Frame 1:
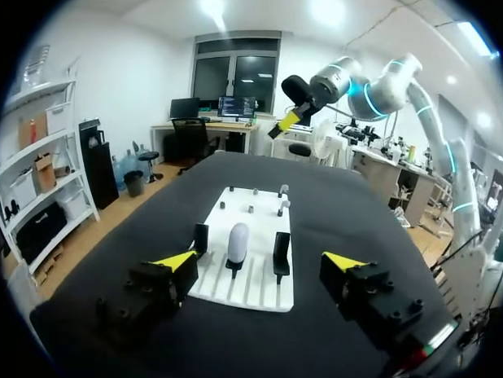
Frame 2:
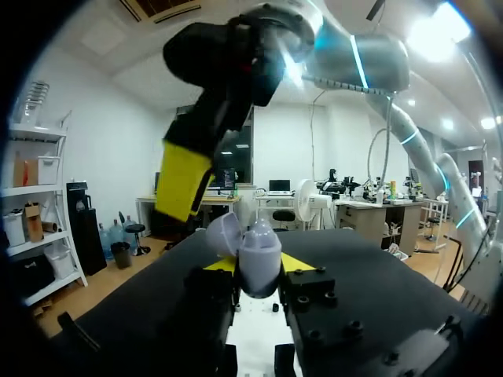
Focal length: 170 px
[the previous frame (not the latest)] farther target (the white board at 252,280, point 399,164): Point 399,164
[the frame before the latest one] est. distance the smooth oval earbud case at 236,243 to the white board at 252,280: 56 mm
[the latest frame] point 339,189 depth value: 1624 mm
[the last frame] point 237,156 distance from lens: 2959 mm
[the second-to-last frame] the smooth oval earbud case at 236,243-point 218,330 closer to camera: Point 218,330
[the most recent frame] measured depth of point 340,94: 2330 mm
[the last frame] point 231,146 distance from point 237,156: 220 mm
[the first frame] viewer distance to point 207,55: 2465 mm
